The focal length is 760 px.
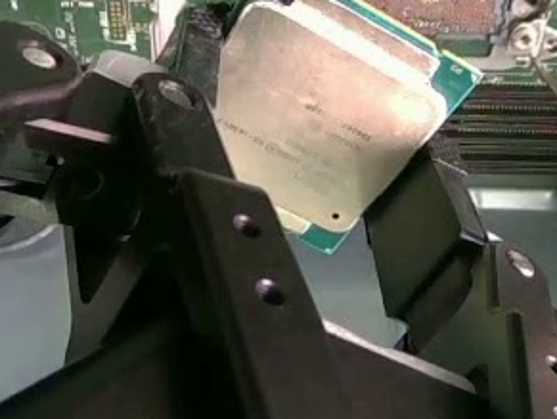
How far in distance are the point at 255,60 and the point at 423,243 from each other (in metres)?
0.045

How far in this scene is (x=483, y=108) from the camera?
0.274 metres

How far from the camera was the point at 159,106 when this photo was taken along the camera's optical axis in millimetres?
110

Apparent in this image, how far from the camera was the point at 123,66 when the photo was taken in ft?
0.404

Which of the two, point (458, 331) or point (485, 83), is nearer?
point (458, 331)

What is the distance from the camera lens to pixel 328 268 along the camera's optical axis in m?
0.268

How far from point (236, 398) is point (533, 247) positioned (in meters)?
0.232

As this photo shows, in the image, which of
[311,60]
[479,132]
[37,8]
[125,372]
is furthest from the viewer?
[479,132]

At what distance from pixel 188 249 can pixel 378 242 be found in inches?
2.79

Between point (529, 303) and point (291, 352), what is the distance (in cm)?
5.1

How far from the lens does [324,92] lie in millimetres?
142

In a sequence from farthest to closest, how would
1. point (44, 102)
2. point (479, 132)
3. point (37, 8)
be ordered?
point (479, 132), point (37, 8), point (44, 102)

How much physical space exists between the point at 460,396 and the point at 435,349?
0.025 metres

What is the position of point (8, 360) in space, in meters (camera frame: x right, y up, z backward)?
(-0.081, -0.045, -0.229)

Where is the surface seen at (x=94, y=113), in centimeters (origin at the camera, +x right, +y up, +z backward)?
(-2.8, 1.4, -11.2)

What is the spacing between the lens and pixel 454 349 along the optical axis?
11.3 centimetres

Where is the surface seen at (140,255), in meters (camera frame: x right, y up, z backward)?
(-0.017, -0.006, -0.096)

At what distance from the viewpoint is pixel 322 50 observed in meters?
0.138

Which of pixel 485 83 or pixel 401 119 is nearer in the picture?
pixel 401 119

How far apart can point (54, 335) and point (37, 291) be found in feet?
0.070

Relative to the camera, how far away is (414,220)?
0.467 feet

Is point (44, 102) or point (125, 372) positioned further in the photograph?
point (44, 102)

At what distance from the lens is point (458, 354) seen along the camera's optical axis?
0.110 m
